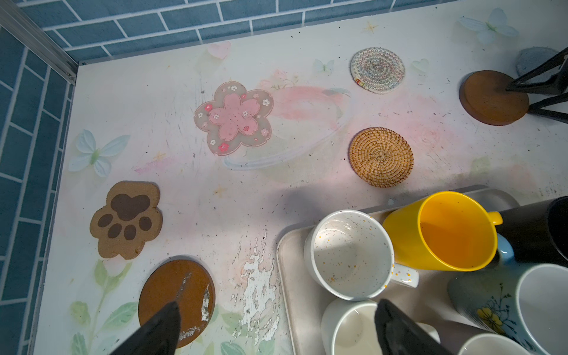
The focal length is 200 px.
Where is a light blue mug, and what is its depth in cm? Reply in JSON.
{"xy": [511, 297], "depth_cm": 19.0}
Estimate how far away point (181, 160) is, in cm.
36.0
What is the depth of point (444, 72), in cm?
39.6
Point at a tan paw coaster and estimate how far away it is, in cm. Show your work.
Position in the image: (127, 222)
Edges: (124, 257), (128, 181)
Size in the image = √((128 − 124)² + (257 − 181)²) = 76 px
Physical size ≈ 12.1 cm
Depth = focal length × physical size ÷ size in the image = 200 × 12.1 ÷ 76 = 31.8 cm
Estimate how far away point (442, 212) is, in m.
0.255
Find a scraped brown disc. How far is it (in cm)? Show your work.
Position in the image: (180, 281)
Edges: (147, 280), (209, 319)
Size in the image = √((209 − 147)² + (319 − 280)²) = 73 px
Physical size ≈ 10.8 cm
Depth = focal length × physical size ÷ size in the image = 200 × 10.8 ÷ 73 = 29.6 cm
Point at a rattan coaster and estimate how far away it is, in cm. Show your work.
Position in the image: (381, 159)
Edges: (349, 157), (413, 157)
Size in the image = 413 − 349 = 64 px
Physical size ≈ 10.9 cm
Depth = focal length × physical size ÷ size in the image = 200 × 10.9 ÷ 64 = 34.1 cm
